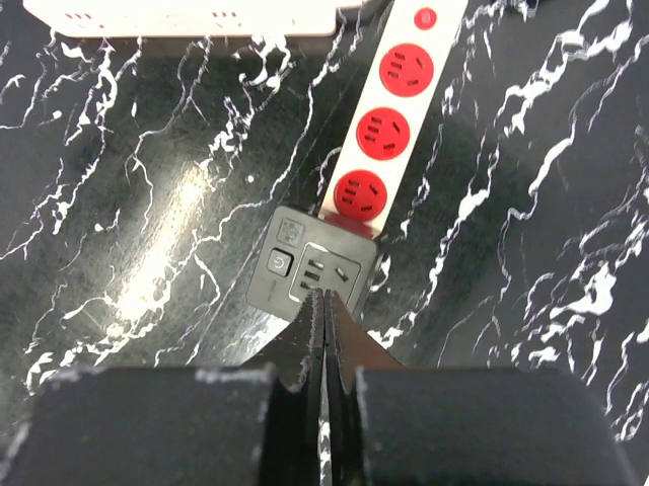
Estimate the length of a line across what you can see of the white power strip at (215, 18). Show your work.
True span: about 20.2 cm
Edge pixels: (39, 18), (336, 18)
Span in pixels = 336 - 39 = 297 px
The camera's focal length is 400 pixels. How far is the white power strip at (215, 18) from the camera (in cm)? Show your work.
Distance from the camera = focal length * true span / span in pixels = 400 * 20.2 / 297 = 27.2 cm
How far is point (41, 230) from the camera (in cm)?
30.9
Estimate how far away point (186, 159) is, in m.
0.303
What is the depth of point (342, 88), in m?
0.297
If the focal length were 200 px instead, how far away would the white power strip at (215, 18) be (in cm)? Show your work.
Distance from the camera = focal length * true span / span in pixels = 200 * 20.2 / 297 = 13.6 cm
